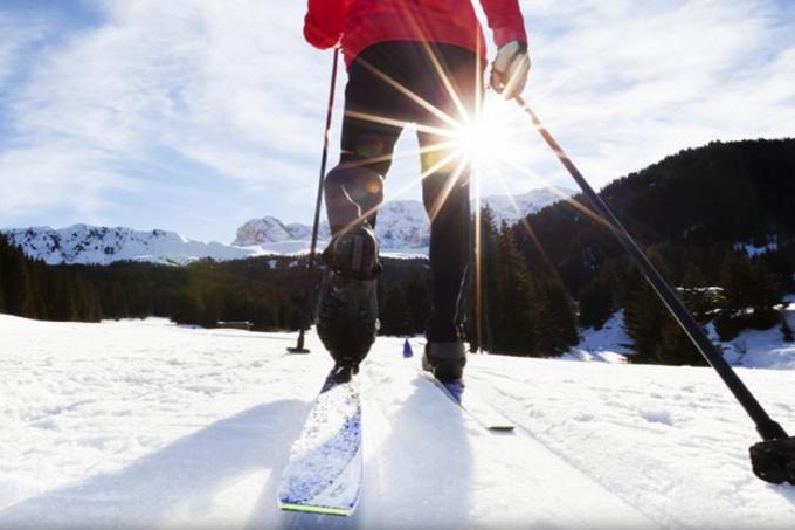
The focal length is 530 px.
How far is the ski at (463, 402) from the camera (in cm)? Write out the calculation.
Edge pixels: (423, 370), (509, 434)
Actual span ≈ 41.3 cm
Span in the image = √((509 − 423)² + (434 − 370)²) = 107 px
Depth = focal length × actual span / span in the image = 530 × 41.3 / 107 = 204.6 cm
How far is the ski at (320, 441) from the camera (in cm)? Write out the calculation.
Edge pixels: (328, 379), (313, 513)
Actual span ≈ 31.4 cm
Span in the image = √((328 − 313)² + (513 − 379)²) = 135 px
Depth = focal length × actual span / span in the image = 530 × 31.4 / 135 = 123.3 cm
